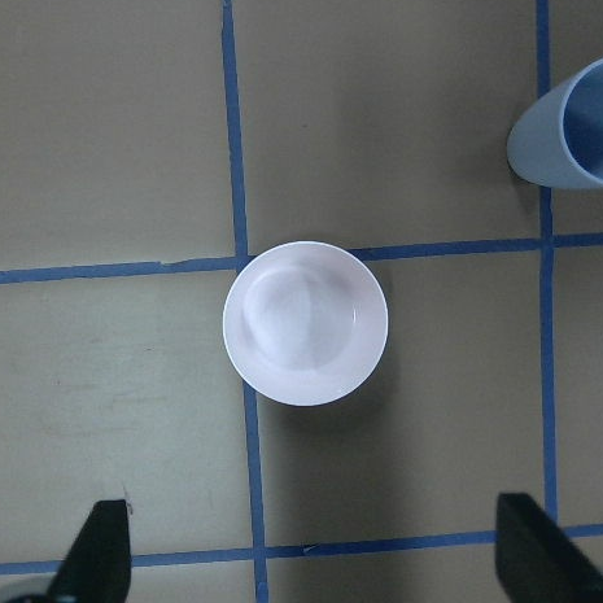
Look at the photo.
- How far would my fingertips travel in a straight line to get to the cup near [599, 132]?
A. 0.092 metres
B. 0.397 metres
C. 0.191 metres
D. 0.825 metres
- B
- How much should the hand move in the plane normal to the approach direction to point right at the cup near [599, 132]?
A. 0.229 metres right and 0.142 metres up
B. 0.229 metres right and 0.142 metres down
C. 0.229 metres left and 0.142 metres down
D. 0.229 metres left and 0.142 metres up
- A
